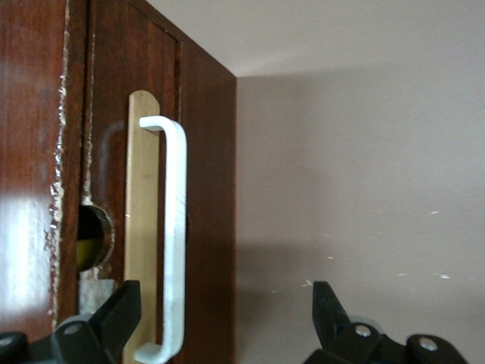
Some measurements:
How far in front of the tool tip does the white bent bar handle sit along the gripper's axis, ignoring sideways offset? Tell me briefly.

Looks like 0.9 in.

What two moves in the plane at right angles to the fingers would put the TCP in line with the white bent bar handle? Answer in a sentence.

Correction is 2.0 in left and 2.0 in down.

